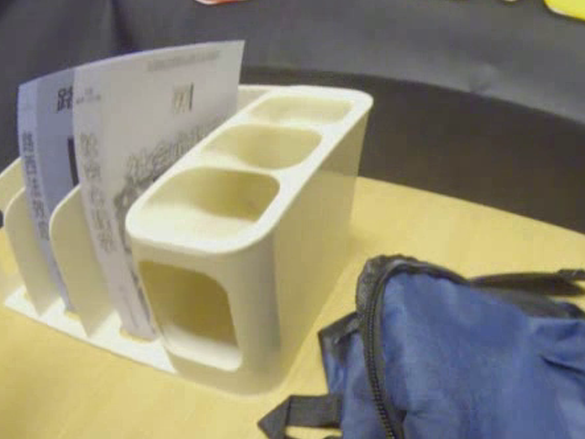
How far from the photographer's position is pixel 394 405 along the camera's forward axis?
129mm

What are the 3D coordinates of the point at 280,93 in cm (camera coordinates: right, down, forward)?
(-2.3, -15.2, 45.1)

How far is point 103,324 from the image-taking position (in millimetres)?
395

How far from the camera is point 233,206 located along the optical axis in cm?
36.3

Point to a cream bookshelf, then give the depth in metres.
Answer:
(247,249), 0.245 metres

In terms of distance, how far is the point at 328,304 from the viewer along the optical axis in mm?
426

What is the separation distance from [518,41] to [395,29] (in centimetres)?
19.1

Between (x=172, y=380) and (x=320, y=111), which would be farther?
(x=320, y=111)

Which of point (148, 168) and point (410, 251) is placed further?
point (410, 251)

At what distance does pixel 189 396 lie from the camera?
322 millimetres

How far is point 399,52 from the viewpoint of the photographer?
64.9 centimetres

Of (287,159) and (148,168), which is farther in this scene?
(287,159)

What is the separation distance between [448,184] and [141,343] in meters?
0.539

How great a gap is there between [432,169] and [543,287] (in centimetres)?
31.9

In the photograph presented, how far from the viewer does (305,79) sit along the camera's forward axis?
74.9cm

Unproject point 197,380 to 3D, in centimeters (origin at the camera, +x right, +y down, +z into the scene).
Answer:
(-8.5, 13.7, 33.1)

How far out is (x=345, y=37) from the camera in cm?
69.4

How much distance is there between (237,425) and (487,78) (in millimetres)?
592
